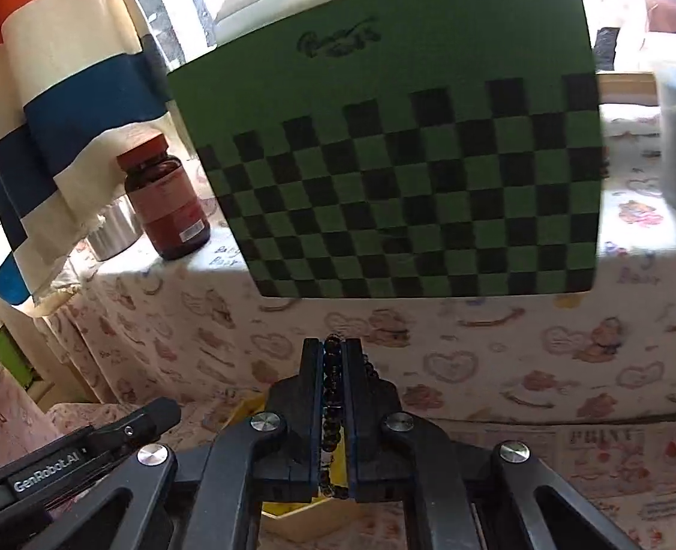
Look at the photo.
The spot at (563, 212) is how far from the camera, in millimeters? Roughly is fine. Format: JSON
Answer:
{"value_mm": 119}
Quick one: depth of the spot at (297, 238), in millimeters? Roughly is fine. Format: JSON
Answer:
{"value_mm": 171}
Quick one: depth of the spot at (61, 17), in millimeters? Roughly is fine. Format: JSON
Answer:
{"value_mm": 159}
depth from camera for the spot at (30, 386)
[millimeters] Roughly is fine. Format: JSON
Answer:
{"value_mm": 932}
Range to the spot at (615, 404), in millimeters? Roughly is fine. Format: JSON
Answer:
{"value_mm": 192}
